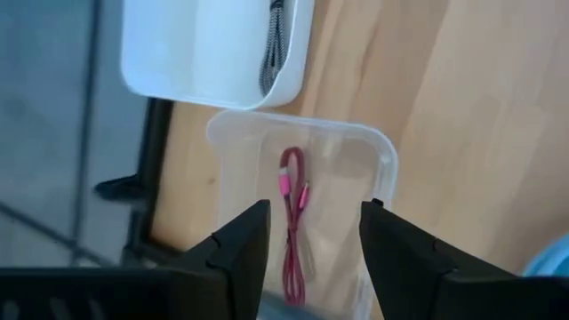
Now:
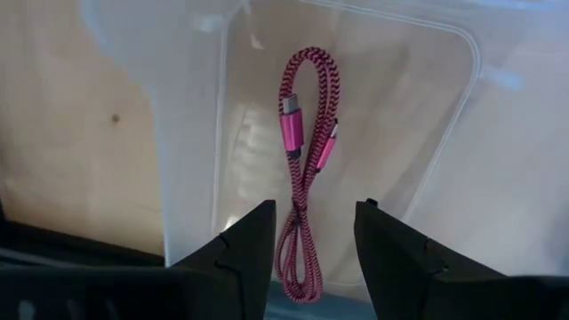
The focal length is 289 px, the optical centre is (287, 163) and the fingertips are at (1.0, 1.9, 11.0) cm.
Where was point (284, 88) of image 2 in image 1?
[282, 163]
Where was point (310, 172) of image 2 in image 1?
[298, 210]
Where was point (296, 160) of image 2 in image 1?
[288, 201]
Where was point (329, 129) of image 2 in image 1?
[303, 183]
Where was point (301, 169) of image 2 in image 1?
[292, 208]
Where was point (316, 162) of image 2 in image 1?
[299, 203]
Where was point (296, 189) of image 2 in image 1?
[290, 221]
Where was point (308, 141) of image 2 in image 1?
[294, 191]
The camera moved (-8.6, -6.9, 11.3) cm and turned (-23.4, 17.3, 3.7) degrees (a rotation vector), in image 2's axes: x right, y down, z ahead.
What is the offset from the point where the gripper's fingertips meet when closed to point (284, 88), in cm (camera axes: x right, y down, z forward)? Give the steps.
In image 1: (282, 163)
Lens distortion: small
Corrected for the turn = (282, 163) rotated by (23.4, -17.3, -3.7) degrees = (181, 37)
Disparity in x = 181 - 284 = -103 px
Pixels from centre = 181 - 287 = -106 px
Depth = (focal length * move right - pixels from centre * move ahead) / disparity = (289 * (-8.6) - (-106) * 11.3) / (-103) = (-2485.4 - (-1197.8)) / (-103) = -1287.6 / (-103) = 12.5 cm
Right of the camera = (x - centre x) * depth / focal length = (284 - 287) * 12.5 / 289 = -0.1 cm
Down from the camera = (y - centre y) * depth / focal length = (88 - 163) * 12.5 / 289 = -3.2 cm
From the fingertips = (right, down, depth) - fingertips = (-0.1, -3.2, 12.5) - (1.0, 1.9, 11.0) = (-1.1, -5.1, 1.5) cm
Between the fingers? no
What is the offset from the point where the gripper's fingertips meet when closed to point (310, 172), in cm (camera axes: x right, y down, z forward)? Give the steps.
In image 1: (298, 210)
Lens distortion: small
Corrected for the turn = (298, 210) rotated by (23.4, -17.3, -3.7) degrees = (206, 91)
Disparity in x = 206 - 310 = -104 px
Pixels from centre = 206 - 287 = -81 px
Depth = (focal length * move right - pixels from centre * move ahead) / disparity = (289 * (-8.6) - (-81) * 11.3) / (-104) = (-2485.4 - (-915.3)) / (-104) = -1570.1 / (-104) = 15.1 cm
Right of the camera = (x - centre x) * depth / focal length = (310 - 287) * 15.1 / 289 = 1.2 cm
Down from the camera = (y - centre y) * depth / focal length = (172 - 163) * 15.1 / 289 = 0.5 cm
From the fingertips = (right, down, depth) - fingertips = (1.2, 0.5, 15.1) - (1.0, 1.9, 11.0) = (0.2, -1.4, 4.1) cm
Between the fingers? no
